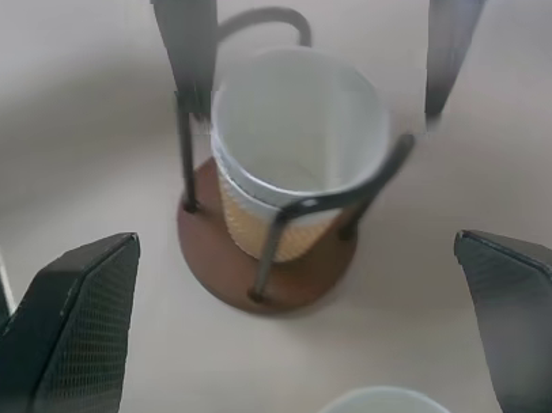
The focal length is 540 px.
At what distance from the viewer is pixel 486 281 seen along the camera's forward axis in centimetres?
9.4

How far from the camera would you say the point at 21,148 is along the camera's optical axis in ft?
1.056

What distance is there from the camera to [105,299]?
3.22 inches

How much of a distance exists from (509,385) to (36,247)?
0.274 m

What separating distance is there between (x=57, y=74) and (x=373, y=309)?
250mm

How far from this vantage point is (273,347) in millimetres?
288

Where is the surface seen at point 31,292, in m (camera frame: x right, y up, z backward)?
(-0.033, -0.012, -0.071)

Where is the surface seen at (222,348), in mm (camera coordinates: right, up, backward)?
(-29, -75, -285)

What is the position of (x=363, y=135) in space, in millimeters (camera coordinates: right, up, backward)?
(40, 33, -249)

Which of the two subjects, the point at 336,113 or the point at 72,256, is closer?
the point at 72,256

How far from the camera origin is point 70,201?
31.1 cm

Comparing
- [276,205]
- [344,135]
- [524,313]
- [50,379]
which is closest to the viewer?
[50,379]

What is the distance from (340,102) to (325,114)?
1.1 cm

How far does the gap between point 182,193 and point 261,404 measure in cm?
12.6

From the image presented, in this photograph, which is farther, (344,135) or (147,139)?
(147,139)

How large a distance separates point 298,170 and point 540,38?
9.65 inches

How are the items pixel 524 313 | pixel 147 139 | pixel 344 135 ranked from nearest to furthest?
1. pixel 524 313
2. pixel 344 135
3. pixel 147 139

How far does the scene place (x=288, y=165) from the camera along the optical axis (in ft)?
0.961

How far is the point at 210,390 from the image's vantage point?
0.900 feet

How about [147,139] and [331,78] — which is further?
[147,139]

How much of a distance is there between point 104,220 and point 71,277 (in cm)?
24.5

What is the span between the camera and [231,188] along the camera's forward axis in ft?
0.754

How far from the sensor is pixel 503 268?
8.8 cm
